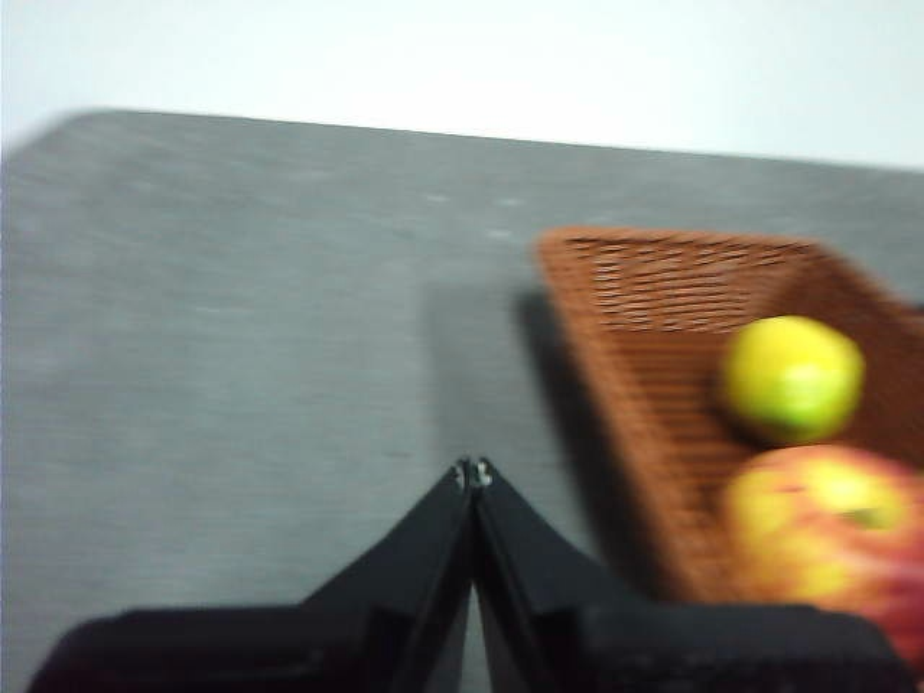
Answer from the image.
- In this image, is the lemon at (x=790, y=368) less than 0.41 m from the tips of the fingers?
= Yes
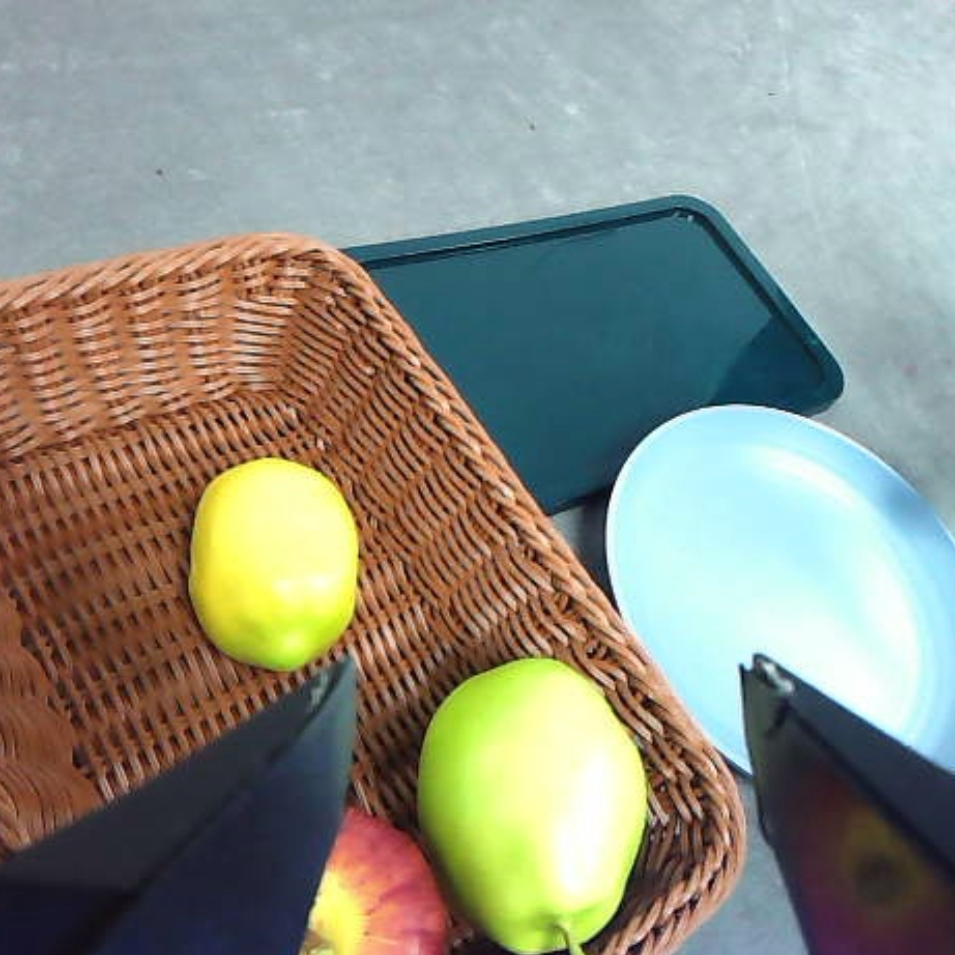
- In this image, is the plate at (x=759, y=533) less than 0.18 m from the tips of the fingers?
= No
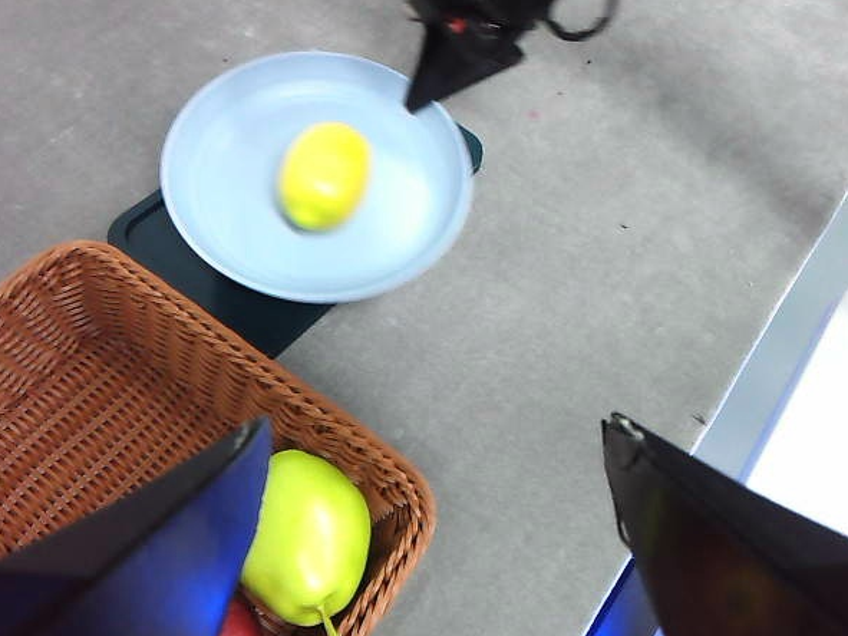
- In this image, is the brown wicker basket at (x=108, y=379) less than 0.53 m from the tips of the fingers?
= Yes
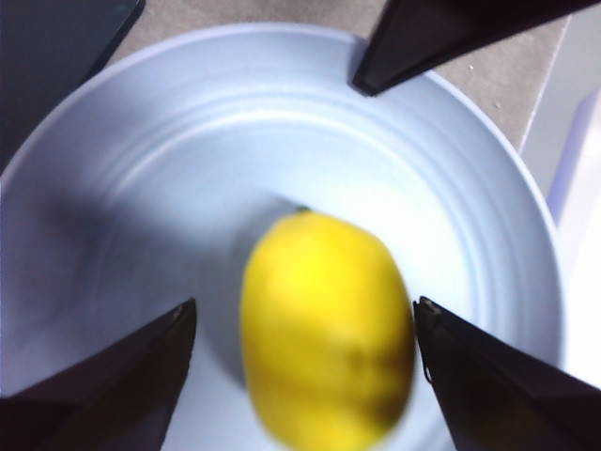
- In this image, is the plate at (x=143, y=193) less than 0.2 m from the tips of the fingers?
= Yes
